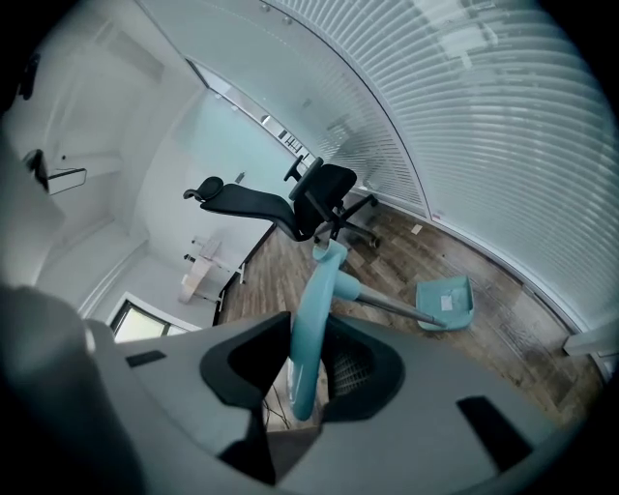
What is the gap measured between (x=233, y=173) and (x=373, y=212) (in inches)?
82.66

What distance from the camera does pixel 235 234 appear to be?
2482mm

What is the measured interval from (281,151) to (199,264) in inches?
86.02

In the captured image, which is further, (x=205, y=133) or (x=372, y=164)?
(x=205, y=133)

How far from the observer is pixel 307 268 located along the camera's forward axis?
1367 millimetres

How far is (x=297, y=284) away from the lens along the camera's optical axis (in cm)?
133.5

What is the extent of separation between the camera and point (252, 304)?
1.769 m

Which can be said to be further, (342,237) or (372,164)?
(342,237)

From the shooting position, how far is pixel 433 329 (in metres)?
0.448

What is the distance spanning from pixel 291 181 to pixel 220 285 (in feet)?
8.877

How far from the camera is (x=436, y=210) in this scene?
0.588 meters

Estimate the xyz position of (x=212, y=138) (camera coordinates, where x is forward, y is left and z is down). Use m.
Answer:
(1.669, 1.459, -1.567)

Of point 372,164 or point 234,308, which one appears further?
point 234,308

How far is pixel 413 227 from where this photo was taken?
776mm

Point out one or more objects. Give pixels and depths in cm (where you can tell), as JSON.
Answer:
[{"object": "teal handle", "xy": [307, 358]}, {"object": "black office chair", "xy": [319, 198], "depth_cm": 73.0}]

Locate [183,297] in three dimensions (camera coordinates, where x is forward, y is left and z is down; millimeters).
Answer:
(2114, 2339, 1001)

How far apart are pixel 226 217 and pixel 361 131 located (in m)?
2.391

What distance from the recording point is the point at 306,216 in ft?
2.981
